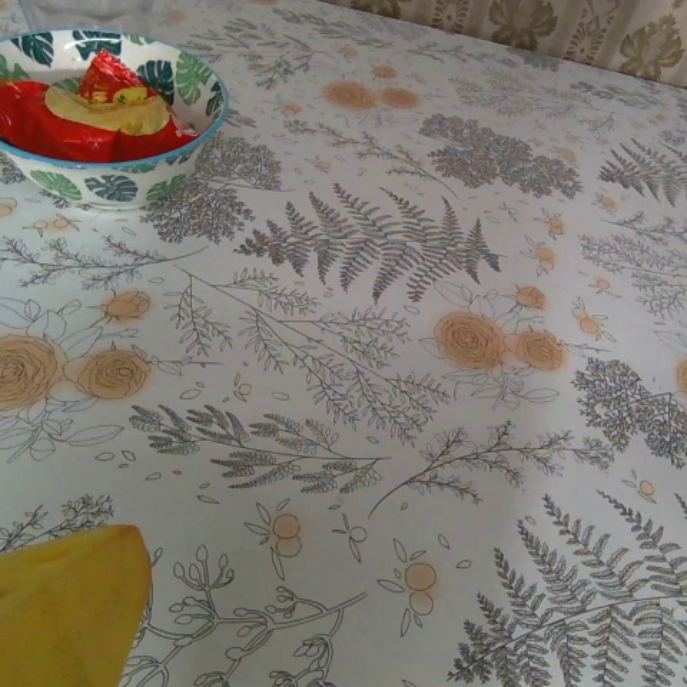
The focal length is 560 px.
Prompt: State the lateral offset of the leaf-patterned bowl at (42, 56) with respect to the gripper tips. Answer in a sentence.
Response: The sideways correction needed to align the end effector with the leaf-patterned bowl is 20.3 centimeters left.

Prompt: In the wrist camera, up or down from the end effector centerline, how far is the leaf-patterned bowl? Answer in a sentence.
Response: In the wrist camera image, the vertical offset of the leaf-patterned bowl from the gripper's pointing line is 8.2 centimeters up.

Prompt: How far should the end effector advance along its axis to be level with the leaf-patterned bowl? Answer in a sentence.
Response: The gripper's remaining advance to be level with the leaf-patterned bowl is 26.4 centimeters.

